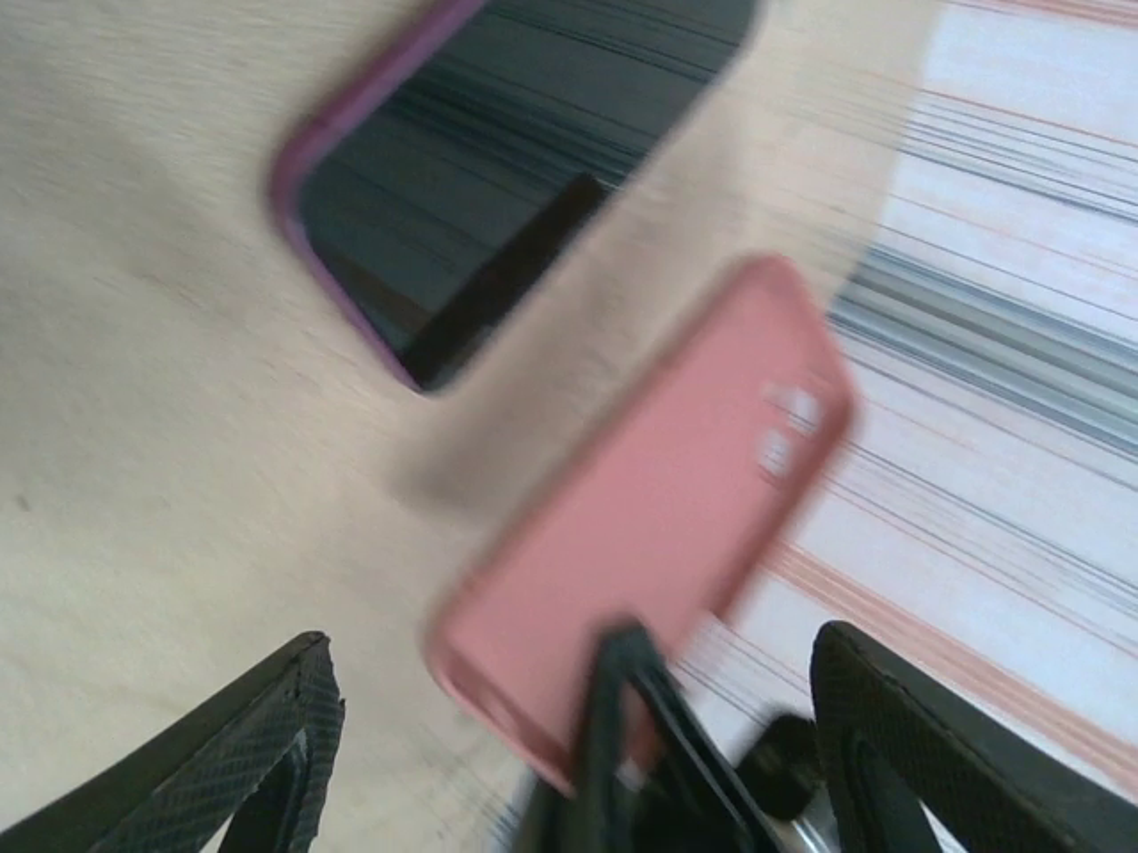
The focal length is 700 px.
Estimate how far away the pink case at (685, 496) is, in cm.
20.4
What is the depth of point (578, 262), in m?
0.202
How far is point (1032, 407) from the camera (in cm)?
57.4
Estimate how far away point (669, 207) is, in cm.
23.3
